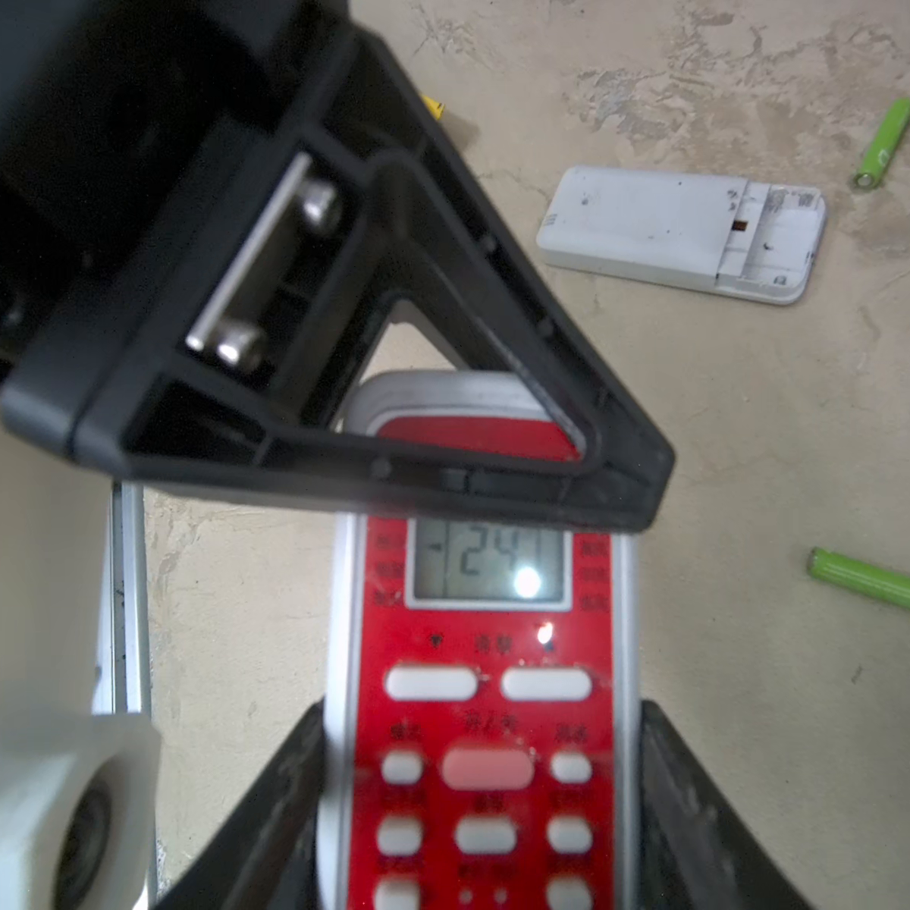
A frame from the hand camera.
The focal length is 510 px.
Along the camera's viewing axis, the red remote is 3.2 inches out.
